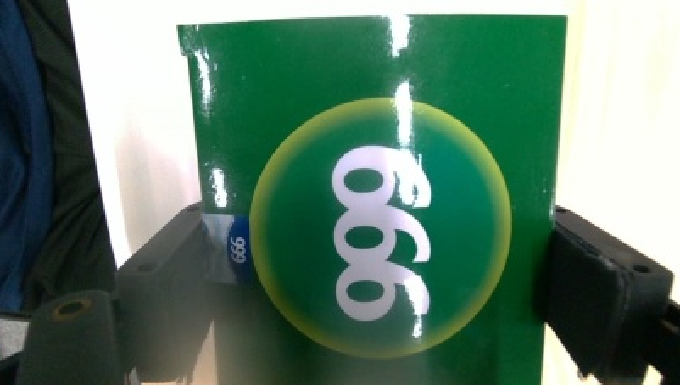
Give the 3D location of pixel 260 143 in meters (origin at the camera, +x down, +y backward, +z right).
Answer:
(-0.010, -0.075, -0.016)

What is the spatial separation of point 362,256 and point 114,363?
4.6 centimetres

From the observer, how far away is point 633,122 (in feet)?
0.906

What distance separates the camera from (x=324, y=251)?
0.077 meters

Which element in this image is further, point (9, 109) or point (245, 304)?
point (9, 109)

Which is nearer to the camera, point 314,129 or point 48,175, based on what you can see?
point 314,129

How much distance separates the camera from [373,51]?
0.070 meters

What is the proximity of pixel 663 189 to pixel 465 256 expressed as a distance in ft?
1.011

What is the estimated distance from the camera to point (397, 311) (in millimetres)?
79

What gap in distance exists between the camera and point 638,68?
268 millimetres

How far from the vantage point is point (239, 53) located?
72mm

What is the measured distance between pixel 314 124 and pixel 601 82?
28.6cm

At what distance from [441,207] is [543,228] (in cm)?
2.4

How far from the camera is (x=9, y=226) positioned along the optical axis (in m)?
0.321

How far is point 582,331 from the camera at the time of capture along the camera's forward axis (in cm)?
7.3

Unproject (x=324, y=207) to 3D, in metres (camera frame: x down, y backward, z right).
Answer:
(0.003, -0.075, -0.003)

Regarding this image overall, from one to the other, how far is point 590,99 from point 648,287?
26.3cm

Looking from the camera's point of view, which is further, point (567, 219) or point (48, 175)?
point (48, 175)

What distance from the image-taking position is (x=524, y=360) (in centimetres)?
8.4

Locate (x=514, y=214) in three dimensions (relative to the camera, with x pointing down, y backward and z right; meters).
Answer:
(0.005, -0.077, 0.037)
